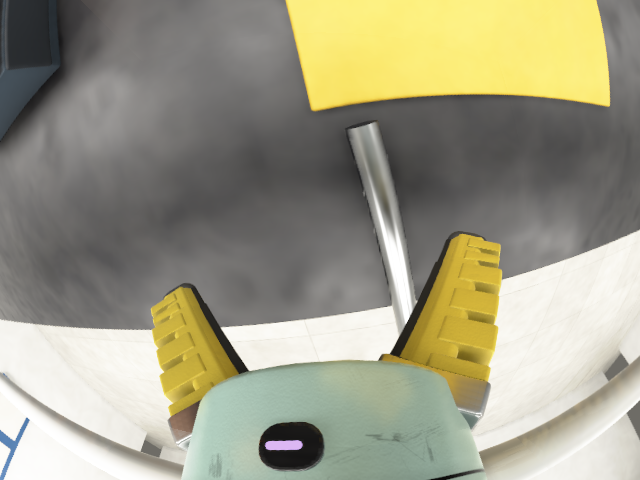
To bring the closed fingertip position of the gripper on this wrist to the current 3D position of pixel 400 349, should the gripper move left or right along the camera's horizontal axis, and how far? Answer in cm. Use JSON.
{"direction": "right", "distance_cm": 2.0}

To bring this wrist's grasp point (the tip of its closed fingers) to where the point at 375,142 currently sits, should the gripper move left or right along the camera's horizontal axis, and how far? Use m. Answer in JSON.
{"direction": "right", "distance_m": 0.023}

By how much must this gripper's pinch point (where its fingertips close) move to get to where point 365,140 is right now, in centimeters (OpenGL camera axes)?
(1.9, 6.4, 1.0)

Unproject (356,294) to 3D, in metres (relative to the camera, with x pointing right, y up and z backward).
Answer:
(0.024, -0.035, -0.168)

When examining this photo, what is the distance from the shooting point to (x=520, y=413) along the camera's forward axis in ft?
8.82

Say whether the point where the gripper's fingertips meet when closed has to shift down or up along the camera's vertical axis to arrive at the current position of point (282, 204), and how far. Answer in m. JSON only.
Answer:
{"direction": "up", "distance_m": 0.040}

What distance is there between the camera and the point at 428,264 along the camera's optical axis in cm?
15.6

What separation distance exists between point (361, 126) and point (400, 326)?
127 millimetres

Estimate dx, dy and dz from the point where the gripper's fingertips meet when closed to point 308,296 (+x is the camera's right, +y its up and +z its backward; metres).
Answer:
(-0.008, -0.015, -0.052)

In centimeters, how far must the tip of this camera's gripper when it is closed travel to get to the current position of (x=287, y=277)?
4.9

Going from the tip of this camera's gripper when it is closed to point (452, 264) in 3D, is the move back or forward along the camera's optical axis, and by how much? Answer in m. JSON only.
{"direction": "back", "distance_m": 0.032}

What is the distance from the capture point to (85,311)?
0.629ft

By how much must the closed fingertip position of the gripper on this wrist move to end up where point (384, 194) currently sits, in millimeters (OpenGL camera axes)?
(29, 42, -2)

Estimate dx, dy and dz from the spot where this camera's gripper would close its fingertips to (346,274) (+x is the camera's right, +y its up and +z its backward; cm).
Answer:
(1.5, 0.0, -4.3)

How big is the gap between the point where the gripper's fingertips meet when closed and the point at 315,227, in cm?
4.0

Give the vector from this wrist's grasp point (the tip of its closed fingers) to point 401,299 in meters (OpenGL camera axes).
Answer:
(0.048, -0.014, -0.033)

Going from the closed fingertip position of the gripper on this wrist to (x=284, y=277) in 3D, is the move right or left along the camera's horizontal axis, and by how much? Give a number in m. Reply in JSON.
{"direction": "left", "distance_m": 0.023}

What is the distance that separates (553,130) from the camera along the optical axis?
109mm
